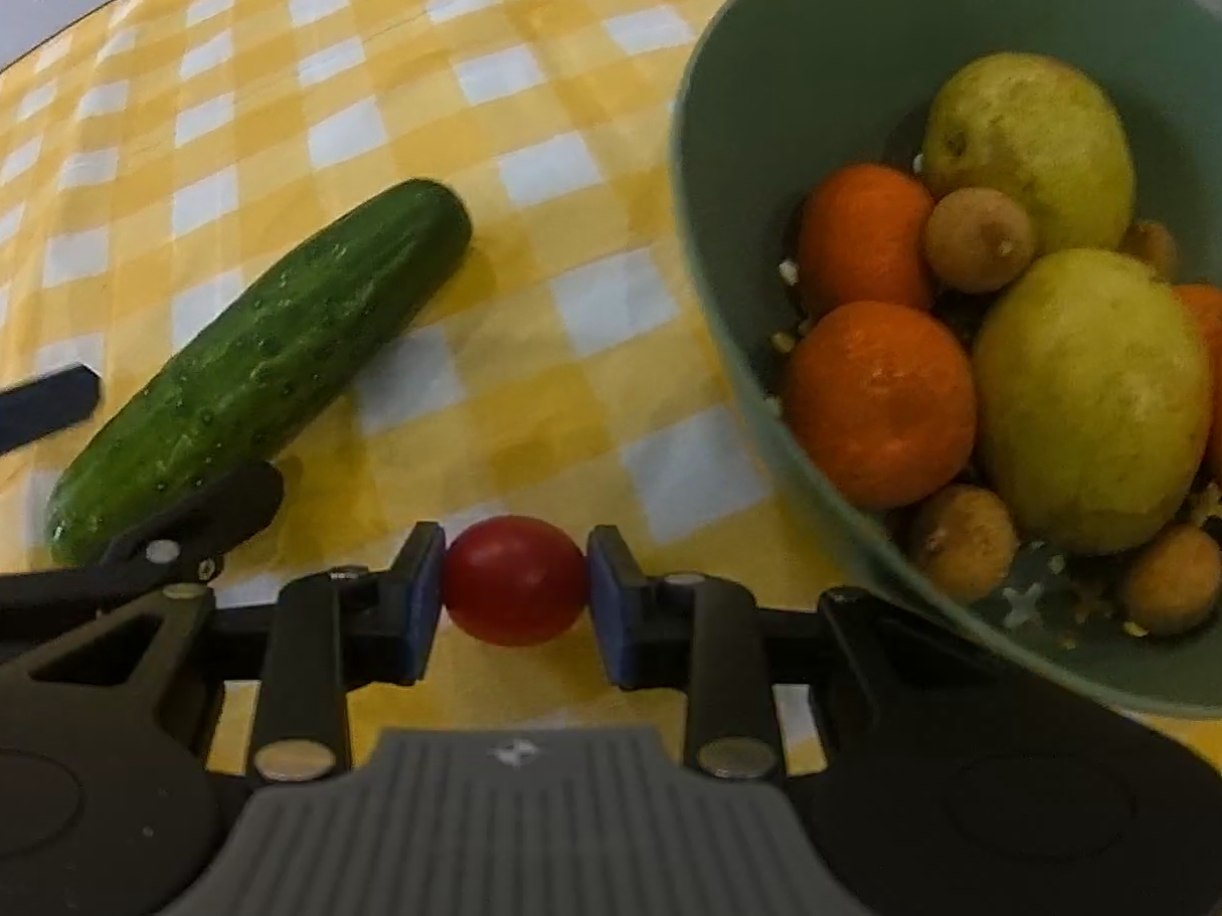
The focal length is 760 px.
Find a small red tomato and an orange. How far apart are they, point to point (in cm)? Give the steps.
Small red tomato: at (515, 583), depth ~ 13.0 cm
Orange: at (878, 397), depth ~ 13.7 cm
Gap across the image ~ 7.8 cm
Depth gap = 13.7 - 13.0 = 0.7 cm
Distance = sqrt(gap across the image**2 + depth gap**2) = sqrt(7.8**2 + 0.7**2) = 7.8 cm
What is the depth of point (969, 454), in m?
0.144
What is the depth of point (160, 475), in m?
0.176
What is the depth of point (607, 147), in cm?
23.6
